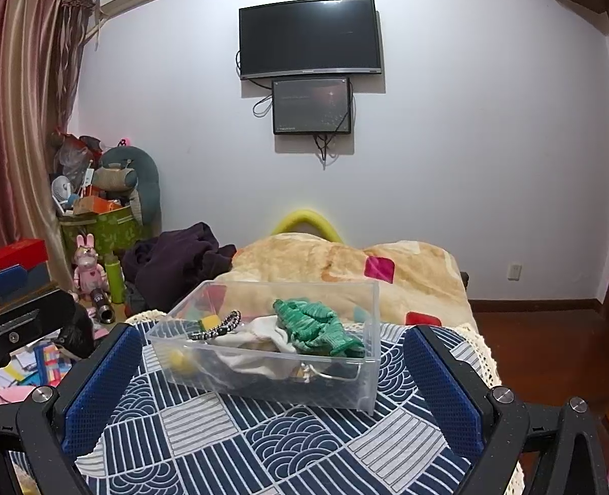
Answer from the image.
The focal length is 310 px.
If you measured straight from the blue-and-white patterned cloth at (290, 463) to point (119, 344) with a ruler, what would you get? Roughly is fine.
I get 224 millimeters.
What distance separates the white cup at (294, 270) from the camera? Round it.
The camera can't see the white cup from here.
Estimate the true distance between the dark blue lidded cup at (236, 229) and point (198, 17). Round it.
I don't see a dark blue lidded cup.
